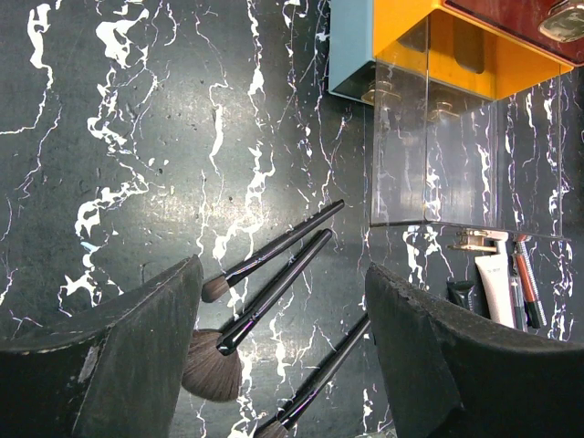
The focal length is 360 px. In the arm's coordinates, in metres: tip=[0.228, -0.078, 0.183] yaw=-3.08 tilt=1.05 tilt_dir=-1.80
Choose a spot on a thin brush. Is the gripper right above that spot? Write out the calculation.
Thin brush: pixel (220, 285)
Spot straight below the gripper: (195, 264)
Gap right in the picture ~ 0.020 m
Gap up in the picture ~ -0.018 m
Picture right, in the arm's axes = (cos(yaw), sin(yaw)) = (cos(-3.08), sin(-3.08)) = (-0.998, -0.062)
Picture up, in the arm's axes = (-sin(yaw), cos(yaw)) = (0.062, -0.998)
Move = gap right * picture right + gap up * picture up = 0.020 * (-0.998, -0.062) + (-0.018) * (0.062, -0.998) = (-0.021, 0.017) m
Target = tip + move = (0.228, -0.078) + (-0.021, 0.017) = (0.207, -0.061) m
Length of the move = sqrt((-0.021)**2 + 0.017**2) = 0.027 m
Lined up (within 0.02 m)? 0.027 >= 0.02, so no
